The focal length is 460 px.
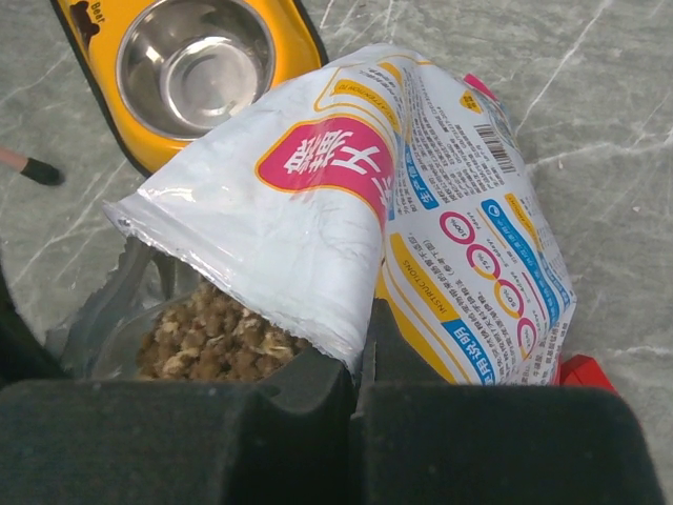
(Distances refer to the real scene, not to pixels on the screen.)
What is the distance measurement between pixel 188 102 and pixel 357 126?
0.33 metres

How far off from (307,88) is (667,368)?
377mm

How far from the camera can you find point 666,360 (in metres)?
0.36

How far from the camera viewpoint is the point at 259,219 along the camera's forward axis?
152mm

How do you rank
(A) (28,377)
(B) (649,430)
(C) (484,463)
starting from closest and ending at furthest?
1. (C) (484,463)
2. (A) (28,377)
3. (B) (649,430)

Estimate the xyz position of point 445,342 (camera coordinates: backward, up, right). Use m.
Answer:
(-0.185, -0.037, 0.045)

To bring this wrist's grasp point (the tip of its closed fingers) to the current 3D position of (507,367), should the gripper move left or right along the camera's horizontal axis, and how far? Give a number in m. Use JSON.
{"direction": "right", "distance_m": 0.066}

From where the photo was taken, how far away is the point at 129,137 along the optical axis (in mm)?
427

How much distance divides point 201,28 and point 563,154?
0.35 metres

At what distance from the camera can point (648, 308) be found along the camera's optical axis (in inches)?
14.47

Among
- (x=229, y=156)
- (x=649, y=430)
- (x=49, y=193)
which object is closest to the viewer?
(x=229, y=156)

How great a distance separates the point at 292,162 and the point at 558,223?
0.31 meters

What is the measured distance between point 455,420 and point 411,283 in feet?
0.52

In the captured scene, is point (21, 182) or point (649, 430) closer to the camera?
point (649, 430)

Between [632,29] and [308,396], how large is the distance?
0.49 metres

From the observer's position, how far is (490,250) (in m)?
0.22

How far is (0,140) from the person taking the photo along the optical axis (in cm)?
47.8

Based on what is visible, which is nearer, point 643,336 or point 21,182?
point 643,336

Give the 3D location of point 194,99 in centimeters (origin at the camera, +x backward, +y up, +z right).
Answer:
(-44.3, 14.3, -13.2)

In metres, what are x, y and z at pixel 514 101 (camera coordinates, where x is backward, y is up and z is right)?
(-0.407, 0.140, 0.166)

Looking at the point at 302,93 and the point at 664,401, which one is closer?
the point at 302,93

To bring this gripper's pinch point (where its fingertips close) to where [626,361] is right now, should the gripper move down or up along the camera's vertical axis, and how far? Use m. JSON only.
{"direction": "down", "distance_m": 0.076}

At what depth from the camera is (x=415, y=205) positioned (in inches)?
8.20

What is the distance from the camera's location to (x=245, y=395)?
36 mm

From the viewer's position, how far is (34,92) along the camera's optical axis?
480 mm

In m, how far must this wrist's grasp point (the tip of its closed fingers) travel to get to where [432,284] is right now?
0.06

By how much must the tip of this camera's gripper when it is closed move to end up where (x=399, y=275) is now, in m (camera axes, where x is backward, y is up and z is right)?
(-0.035, 0.009, 0.015)
